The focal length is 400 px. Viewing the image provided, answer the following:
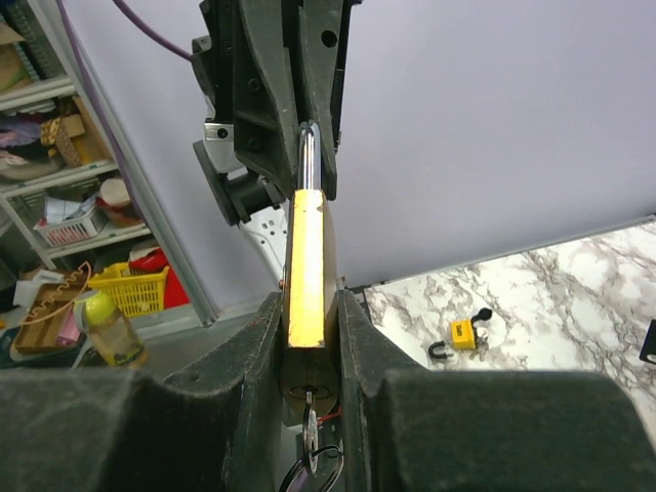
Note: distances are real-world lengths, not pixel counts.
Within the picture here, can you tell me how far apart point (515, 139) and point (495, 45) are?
0.581ft

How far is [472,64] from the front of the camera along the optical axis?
2.180 feet

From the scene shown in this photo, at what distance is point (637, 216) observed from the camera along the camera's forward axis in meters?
0.88

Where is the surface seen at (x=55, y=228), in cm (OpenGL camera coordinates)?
(-143.6, 10.5, -208.0)

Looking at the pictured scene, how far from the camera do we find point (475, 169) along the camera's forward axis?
2.534ft

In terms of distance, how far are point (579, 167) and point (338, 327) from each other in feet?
2.83

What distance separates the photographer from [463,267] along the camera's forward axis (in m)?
0.83

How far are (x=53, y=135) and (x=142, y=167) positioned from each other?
1.56 meters

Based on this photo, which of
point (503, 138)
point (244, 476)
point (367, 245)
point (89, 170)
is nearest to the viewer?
point (244, 476)

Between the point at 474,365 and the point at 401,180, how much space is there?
35.3 cm

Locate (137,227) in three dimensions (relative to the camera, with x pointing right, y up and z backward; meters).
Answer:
(-1.050, 0.115, -2.179)

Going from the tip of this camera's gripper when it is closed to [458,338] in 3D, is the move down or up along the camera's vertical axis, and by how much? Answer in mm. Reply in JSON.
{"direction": "down", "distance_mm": 128}

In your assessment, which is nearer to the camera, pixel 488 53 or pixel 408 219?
pixel 488 53

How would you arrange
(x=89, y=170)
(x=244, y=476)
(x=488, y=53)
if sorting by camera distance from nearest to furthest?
(x=244, y=476)
(x=488, y=53)
(x=89, y=170)

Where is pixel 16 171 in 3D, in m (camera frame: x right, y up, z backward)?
(-1.525, 0.372, -1.931)

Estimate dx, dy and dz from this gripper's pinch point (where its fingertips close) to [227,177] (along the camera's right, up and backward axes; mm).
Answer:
(-140, 119, -416)

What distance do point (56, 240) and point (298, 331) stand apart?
2.49 m

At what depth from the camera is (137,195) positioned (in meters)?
0.68

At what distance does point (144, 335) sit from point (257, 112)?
2.578 feet

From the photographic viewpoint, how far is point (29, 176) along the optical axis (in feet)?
6.41

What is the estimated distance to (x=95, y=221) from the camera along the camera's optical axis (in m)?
2.13

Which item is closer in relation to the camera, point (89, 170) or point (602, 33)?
point (602, 33)

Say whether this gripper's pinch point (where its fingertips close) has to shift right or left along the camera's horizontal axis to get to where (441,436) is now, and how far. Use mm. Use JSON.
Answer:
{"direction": "right", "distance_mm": 16}

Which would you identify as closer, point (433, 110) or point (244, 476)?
point (244, 476)

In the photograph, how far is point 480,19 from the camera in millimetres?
629

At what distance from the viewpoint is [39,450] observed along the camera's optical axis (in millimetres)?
30

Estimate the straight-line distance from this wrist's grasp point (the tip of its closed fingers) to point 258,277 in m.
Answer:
0.70
